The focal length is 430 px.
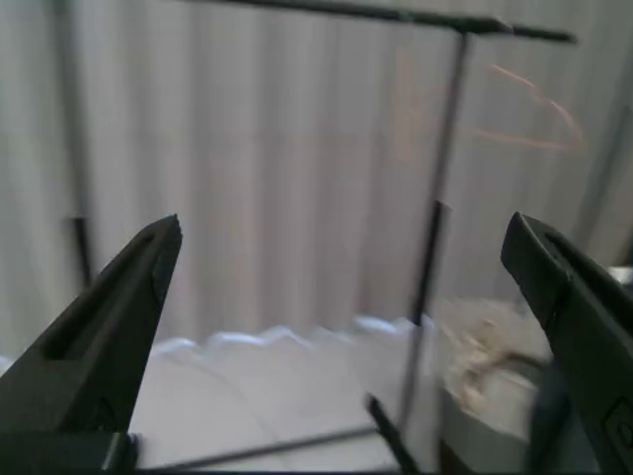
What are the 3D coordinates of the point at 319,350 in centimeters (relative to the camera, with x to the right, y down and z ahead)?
(1.4, 42.9, 162.0)

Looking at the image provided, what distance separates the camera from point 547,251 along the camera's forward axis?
7.52 inches

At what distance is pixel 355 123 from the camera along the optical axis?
4.737 feet

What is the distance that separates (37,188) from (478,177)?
1.50 m

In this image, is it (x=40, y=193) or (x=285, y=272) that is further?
(x=285, y=272)

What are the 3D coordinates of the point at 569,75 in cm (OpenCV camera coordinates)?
(94.4, -60.4, 160.1)

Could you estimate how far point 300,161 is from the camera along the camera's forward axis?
145.4cm

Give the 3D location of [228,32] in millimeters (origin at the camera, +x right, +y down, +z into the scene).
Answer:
(-255, -599, 1241)

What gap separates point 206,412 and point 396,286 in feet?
2.83

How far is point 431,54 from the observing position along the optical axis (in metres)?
1.43

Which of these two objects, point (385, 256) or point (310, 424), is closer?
point (310, 424)

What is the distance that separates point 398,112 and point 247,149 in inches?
20.98

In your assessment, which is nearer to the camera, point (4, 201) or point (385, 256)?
point (4, 201)

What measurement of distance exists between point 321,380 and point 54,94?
120.6cm

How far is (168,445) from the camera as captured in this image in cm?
118.2

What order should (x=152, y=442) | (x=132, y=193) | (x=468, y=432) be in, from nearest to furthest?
(x=468, y=432) → (x=152, y=442) → (x=132, y=193)

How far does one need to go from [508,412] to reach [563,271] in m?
0.85

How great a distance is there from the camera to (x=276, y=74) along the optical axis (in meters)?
1.32

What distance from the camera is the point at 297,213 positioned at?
151.8 centimetres

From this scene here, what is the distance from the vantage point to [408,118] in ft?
4.88

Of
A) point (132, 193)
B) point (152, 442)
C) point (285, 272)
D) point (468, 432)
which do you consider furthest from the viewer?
point (285, 272)

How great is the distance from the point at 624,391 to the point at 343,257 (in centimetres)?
148.5

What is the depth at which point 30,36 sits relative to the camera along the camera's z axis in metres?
1.12
